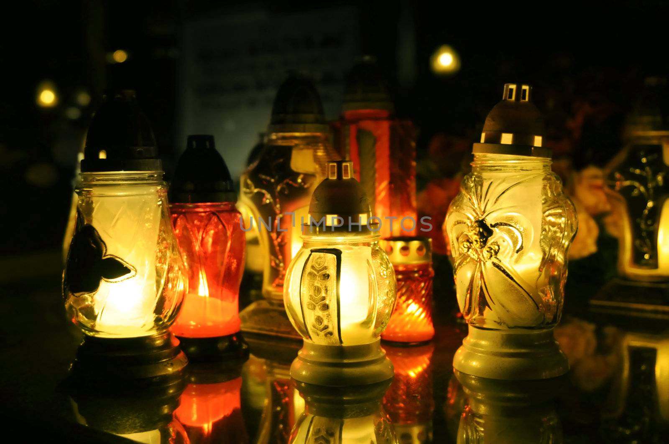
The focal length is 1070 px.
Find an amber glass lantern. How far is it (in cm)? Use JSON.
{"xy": [510, 248], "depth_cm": 92.4}
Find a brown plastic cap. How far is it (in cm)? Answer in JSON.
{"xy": [514, 125], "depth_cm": 91.4}
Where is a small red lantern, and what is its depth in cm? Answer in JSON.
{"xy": [208, 252], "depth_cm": 100.1}
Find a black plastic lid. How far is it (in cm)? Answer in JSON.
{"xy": [120, 137], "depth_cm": 91.8}
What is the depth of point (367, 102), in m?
1.10
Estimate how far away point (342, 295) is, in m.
0.91
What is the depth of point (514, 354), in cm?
93.3
